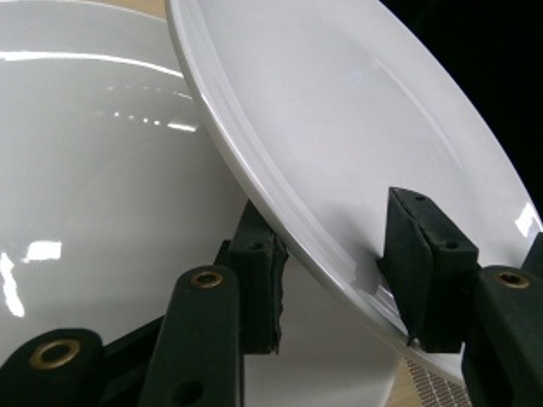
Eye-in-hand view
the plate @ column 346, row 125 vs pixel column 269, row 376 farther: the plate @ column 346, row 125
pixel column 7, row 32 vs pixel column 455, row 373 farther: pixel column 7, row 32
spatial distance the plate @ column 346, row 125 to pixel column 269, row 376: 110mm
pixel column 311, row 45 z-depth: 176mm
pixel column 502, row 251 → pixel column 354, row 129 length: 91mm
